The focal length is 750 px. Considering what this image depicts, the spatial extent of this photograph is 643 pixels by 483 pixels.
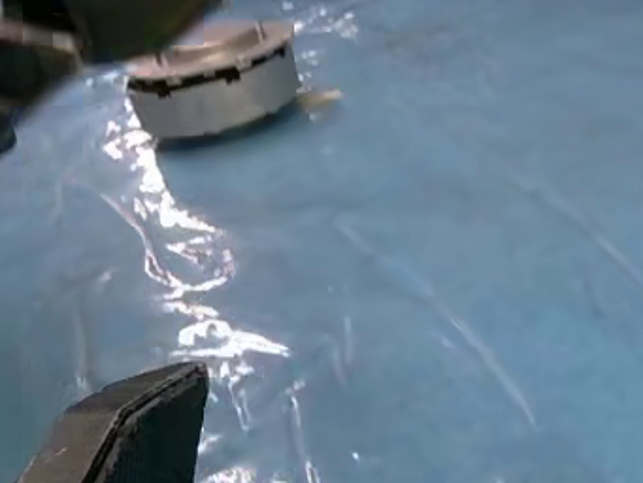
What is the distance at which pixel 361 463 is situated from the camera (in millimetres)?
176

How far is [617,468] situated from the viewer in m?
0.155

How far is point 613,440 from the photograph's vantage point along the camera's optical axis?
6.37 inches

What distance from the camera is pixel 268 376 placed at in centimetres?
21.6

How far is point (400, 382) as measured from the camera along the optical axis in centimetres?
19.9

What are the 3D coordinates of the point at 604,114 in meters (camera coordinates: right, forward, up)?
(0.121, 0.316, 0.054)

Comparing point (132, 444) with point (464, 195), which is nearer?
point (132, 444)

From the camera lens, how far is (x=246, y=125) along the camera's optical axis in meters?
0.417

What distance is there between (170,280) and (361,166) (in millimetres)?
99

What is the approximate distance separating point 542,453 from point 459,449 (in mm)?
19

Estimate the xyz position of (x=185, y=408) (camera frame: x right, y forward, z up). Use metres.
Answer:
(-0.017, 0.092, -0.021)

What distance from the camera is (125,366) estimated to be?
23.9cm

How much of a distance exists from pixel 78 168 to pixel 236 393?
0.252 m

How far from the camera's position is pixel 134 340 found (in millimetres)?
252

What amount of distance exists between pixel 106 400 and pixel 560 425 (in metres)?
0.122

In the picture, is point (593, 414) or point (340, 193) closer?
point (593, 414)

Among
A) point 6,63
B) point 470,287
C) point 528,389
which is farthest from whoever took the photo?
point 470,287

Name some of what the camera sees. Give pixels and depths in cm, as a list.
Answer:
- motor housing [215,78]: 38.6 cm
